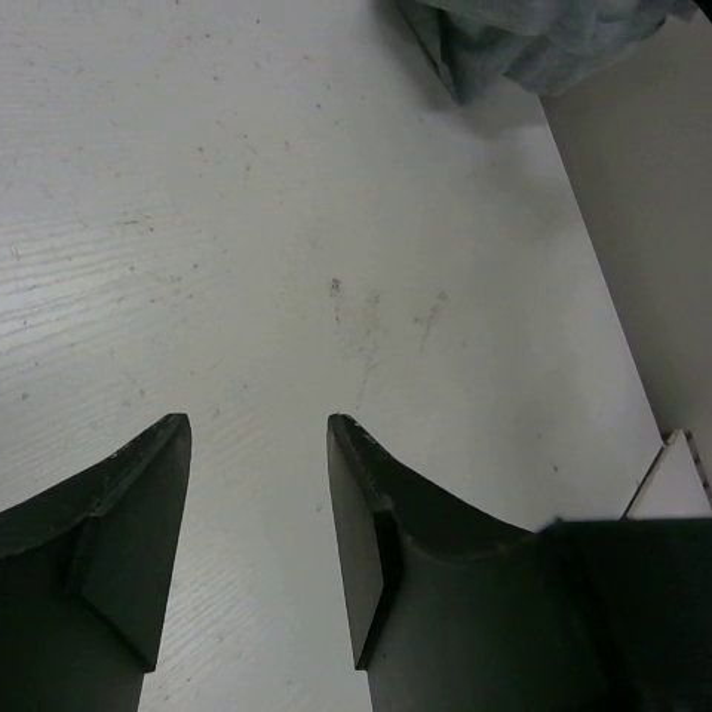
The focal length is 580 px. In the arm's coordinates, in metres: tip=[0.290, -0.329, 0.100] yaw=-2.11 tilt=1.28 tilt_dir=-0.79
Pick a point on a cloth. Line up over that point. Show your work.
Cloth: at (546, 45)
Going straight down, the gripper lands at: (114, 463)
Gap right in the picture ≈ 0.260 m
Gap up in the picture ≈ 0.305 m
Picture right, in the arm's axes = (cos(yaw), sin(yaw)) = (cos(-2.11), sin(-2.11)) = (-0.513, -0.858)
Picture up, in the arm's axes = (-sin(yaw), cos(yaw)) = (0.858, -0.513)
Move = gap right · picture right + gap up · picture up = 0.260 · (-0.513, -0.858) + 0.305 · (0.858, -0.513) = (0.128, -0.380) m
New position = tip + move = (0.290, -0.329) + (0.128, -0.380) = (0.418, -0.709) m
Length of the move = √(0.128² + (-0.380)²) = 0.401 m
Lined up before the move (within 0.02 m)? 0.401 ≥ 0.02, so no
